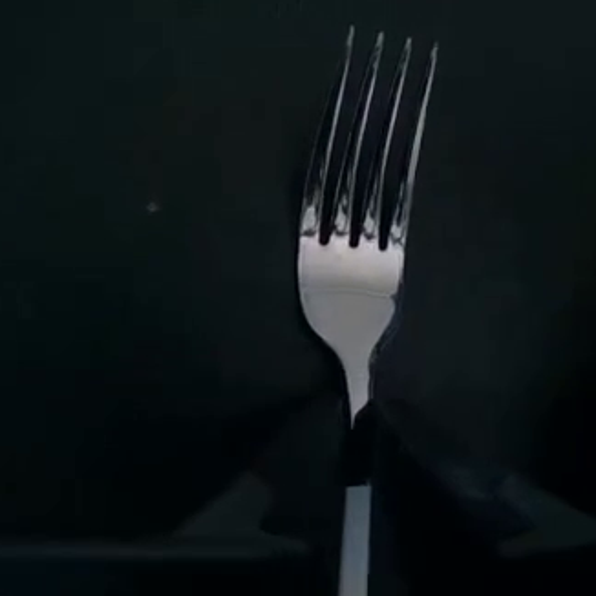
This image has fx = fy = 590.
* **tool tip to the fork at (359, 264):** 0.03 meters
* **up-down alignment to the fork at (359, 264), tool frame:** up: 0.03 meters
